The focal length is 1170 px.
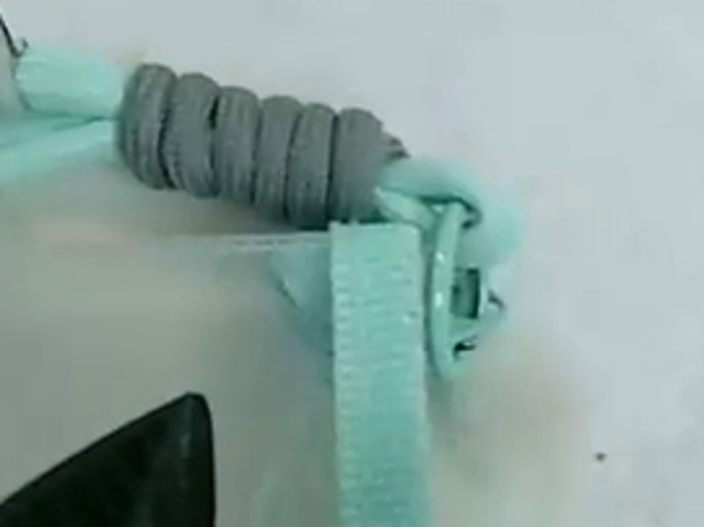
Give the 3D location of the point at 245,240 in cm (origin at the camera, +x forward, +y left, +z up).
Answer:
(16.9, 1.5, 0.3)

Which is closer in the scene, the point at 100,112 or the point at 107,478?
the point at 107,478

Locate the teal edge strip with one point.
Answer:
(375, 510)

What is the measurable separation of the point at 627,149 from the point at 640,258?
0.64 inches

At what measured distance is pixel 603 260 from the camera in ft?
0.564

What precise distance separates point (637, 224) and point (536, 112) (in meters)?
0.022

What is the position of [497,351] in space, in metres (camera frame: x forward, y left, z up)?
(0.170, -0.021, -0.013)

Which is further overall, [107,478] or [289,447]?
[289,447]

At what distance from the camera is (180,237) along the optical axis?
6.66 inches

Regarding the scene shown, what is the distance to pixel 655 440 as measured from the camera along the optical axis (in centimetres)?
16.9

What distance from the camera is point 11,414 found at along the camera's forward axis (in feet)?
0.479

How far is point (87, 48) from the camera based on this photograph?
0.176 m

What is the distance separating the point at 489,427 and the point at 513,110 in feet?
0.153

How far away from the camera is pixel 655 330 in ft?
0.560

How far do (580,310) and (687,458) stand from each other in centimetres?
2.5

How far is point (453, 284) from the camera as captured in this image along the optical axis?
16.9 cm

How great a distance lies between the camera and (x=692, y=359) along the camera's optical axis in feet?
0.559
